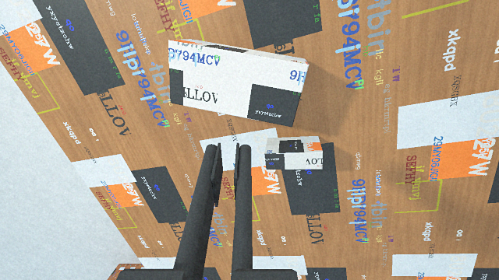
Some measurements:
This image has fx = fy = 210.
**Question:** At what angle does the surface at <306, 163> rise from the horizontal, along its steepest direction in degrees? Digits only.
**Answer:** 0

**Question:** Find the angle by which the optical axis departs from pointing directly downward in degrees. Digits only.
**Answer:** 28

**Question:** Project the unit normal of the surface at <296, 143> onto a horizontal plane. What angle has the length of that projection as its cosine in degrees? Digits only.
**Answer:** 0

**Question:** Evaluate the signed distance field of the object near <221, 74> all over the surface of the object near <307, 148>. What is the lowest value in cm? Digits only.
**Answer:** 3.0

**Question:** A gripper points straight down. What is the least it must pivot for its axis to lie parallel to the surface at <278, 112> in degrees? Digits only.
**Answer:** 90

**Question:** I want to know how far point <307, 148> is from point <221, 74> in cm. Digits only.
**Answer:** 10.7

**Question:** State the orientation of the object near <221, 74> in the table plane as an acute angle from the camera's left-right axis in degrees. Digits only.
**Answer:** 8

